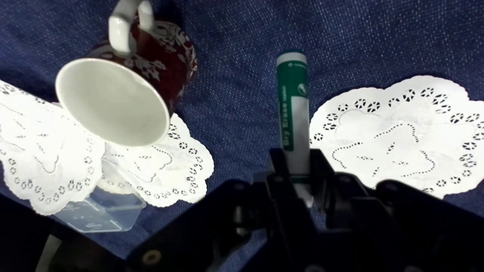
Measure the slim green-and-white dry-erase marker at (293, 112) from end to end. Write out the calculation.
Actual span ≈ 7.9 cm
Edges: (291, 51), (296, 180)
Span in the image = √((296 − 291)² + (180 − 51)²) = 129 px
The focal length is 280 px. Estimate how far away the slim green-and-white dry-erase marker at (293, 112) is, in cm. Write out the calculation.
Distance from the camera = focal length × actual span / span in the image = 280 × 7.9 / 129 = 17.1 cm
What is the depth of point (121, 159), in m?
0.431
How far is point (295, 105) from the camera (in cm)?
16.2
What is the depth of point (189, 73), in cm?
27.5
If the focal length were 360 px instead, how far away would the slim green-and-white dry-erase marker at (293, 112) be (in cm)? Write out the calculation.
Distance from the camera = focal length × actual span / span in the image = 360 × 7.9 / 129 = 22.0 cm
